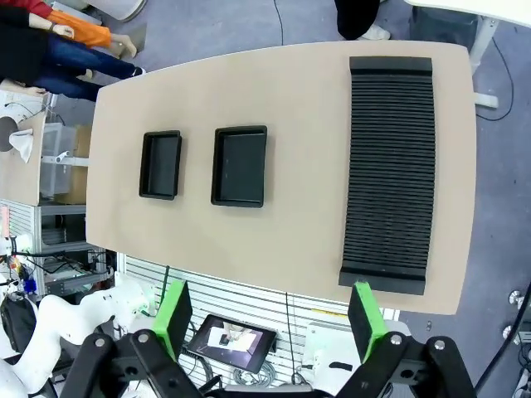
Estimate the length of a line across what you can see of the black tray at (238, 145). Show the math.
Physical size ≈ 12.6 cm
Opposite edges: (213, 164), (264, 167)
Size in pixels = √((264 − 213)² + (167 − 164)²) = 51 px
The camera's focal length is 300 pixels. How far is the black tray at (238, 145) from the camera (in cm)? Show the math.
Distance = focal length × physical size / size in pixels = 300 × 12.6 / 51 = 74.1 cm
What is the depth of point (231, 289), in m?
0.89
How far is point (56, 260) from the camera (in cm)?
205.0
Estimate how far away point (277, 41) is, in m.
1.58
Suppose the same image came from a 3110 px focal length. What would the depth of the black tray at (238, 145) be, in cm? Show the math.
Distance = focal length × physical size / size in pixels = 3110 × 12.6 / 51 = 768.4 cm
